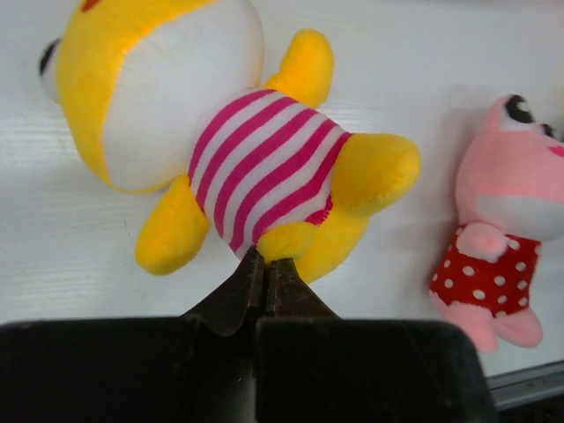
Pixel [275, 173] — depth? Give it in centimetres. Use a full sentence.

Measured from the camera, pixel [275, 173] is 15 cm away.

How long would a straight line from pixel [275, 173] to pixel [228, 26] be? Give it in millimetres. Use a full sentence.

The real-world distance between pixel [275, 173] and pixel [228, 26] is approximately 79 mm.

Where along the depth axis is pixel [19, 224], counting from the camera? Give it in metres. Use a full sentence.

From where the picture was taken, pixel [19, 224] is about 0.23 m away.

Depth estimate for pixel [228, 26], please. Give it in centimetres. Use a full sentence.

The depth of pixel [228, 26] is 17 cm.

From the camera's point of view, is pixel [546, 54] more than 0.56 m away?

no

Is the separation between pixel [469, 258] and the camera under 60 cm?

yes

